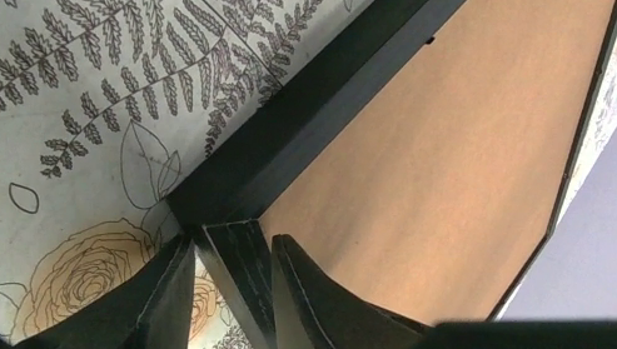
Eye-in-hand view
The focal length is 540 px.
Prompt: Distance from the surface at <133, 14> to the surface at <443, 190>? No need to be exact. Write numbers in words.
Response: one hundred ninety-eight millimetres

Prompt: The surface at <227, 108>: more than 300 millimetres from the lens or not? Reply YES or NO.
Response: NO

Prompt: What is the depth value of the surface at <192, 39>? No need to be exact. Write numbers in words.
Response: one hundred nineteen millimetres

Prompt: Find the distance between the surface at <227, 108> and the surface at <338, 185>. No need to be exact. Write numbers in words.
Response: fifty-nine millimetres

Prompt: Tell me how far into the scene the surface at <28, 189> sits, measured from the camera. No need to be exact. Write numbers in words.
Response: one hundred two millimetres

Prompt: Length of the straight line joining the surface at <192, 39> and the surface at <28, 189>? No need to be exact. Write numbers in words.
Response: forty-eight millimetres

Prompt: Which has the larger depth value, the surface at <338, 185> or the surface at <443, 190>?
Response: the surface at <443, 190>

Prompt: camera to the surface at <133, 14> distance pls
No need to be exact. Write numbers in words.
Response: one hundred four millimetres

